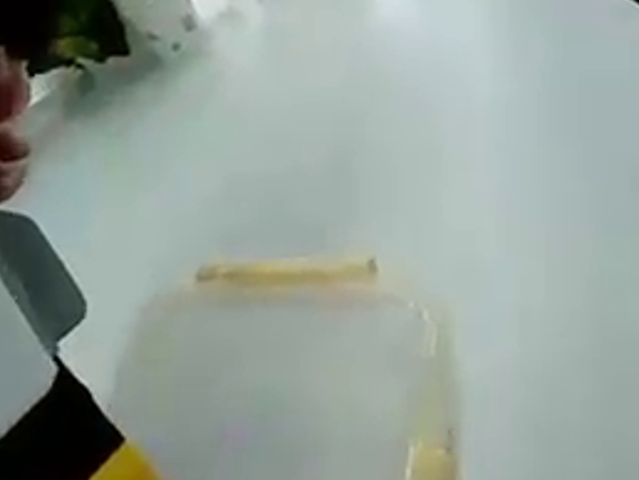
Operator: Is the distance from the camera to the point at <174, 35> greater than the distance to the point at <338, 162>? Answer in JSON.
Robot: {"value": true}
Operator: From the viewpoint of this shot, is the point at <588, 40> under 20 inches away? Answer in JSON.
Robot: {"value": true}
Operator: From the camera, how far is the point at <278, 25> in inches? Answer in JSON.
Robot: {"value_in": 19.5}
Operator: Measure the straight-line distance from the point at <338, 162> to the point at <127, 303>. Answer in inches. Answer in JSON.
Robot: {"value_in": 5.9}
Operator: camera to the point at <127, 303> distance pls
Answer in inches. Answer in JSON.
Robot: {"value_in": 11.7}
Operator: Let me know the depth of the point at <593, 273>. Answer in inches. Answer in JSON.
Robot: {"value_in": 8.4}
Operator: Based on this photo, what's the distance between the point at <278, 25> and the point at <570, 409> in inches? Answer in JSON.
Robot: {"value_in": 17.4}
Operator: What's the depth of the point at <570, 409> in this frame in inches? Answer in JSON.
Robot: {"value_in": 7.0}
